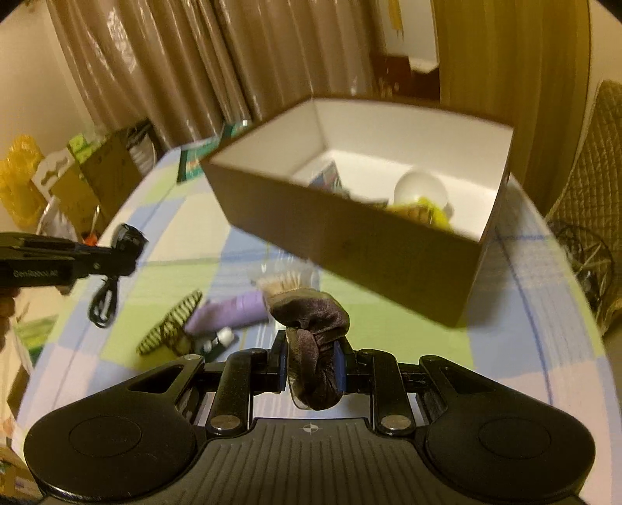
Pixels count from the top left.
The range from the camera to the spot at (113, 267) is 20.6 cm.
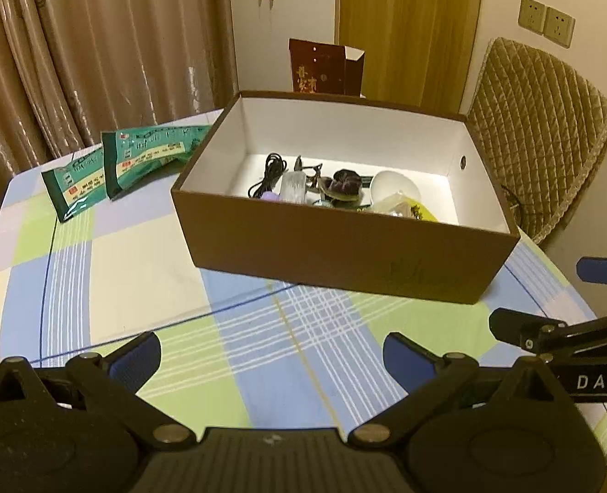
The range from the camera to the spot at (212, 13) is 114.7 cm.
